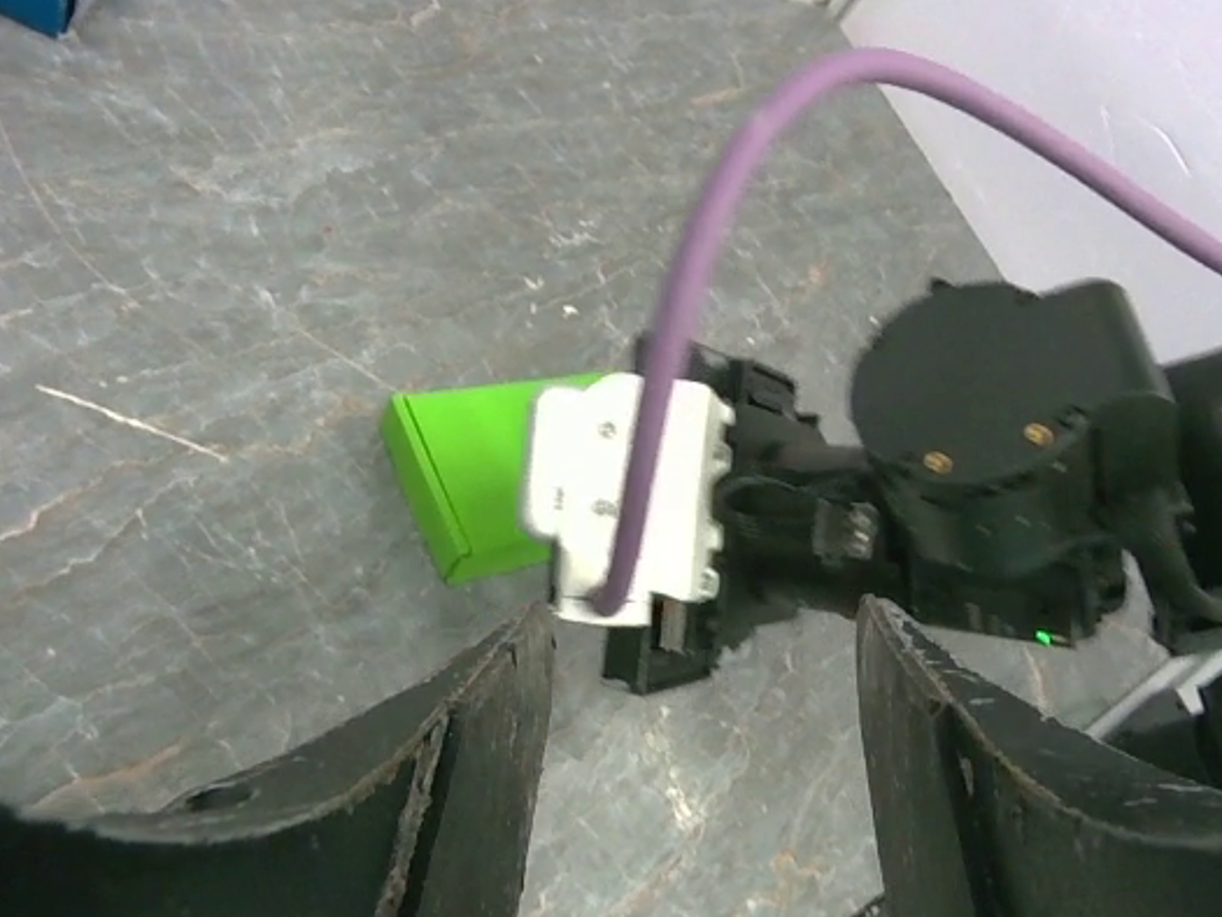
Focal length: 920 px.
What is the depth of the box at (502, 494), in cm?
43.0
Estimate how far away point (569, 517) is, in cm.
22.9
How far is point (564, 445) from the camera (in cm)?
22.9
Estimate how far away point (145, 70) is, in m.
0.44
